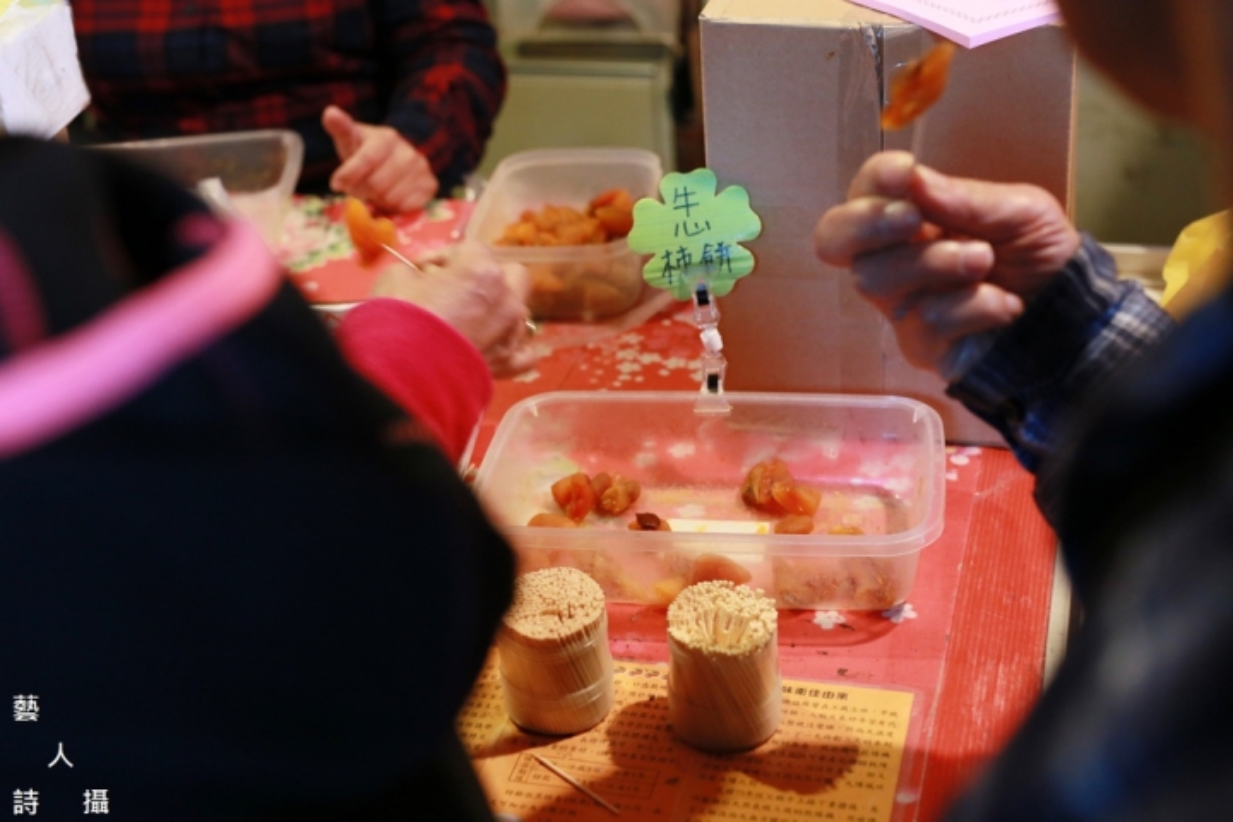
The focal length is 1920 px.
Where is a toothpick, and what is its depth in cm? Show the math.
Position in the image: (576, 785)
Endpoints: (531, 754), (619, 814)
Span in pixels = sqrt((619 - 531)^2 + (814 - 754)^2) = 107 px
Real span ≈ 5.2 cm
Distance from the camera = focal length * real span / span in pixels = 1920 * 5.2 / 107 = 93.3 cm
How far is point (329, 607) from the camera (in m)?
0.699
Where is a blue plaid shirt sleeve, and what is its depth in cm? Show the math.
Position in the image: (1060, 351)
Endpoints: (992, 423), (1125, 283)
Span in pixels = sqrt((1125 - 992)^2 + (423 - 283)^2) = 193 px
Real span ≈ 9.3 cm
Distance from the camera = focal length * real span / span in pixels = 1920 * 9.3 / 193 = 92.5 cm
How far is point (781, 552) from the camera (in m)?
1.038
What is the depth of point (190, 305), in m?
0.660
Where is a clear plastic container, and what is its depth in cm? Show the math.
Position in the image: (708, 485)
Endpoints: (478, 478), (944, 502)
Span in pixels = sqrt((944 - 478)^2 + (502 - 478)^2) = 467 px
Real span ≈ 28.1 cm
Distance from the camera = focal length * real span / span in pixels = 1920 * 28.1 / 467 = 115.5 cm
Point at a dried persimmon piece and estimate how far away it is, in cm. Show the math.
Position in the image: (918, 86)
Endpoints: (886, 127), (953, 43)
Span in pixels = sqrt((953 - 886)^2 + (127 - 43)^2) = 107 px
Real span ≈ 5.3 cm
Distance from the camera = focal length * real span / span in pixels = 1920 * 5.3 / 107 = 95.1 cm
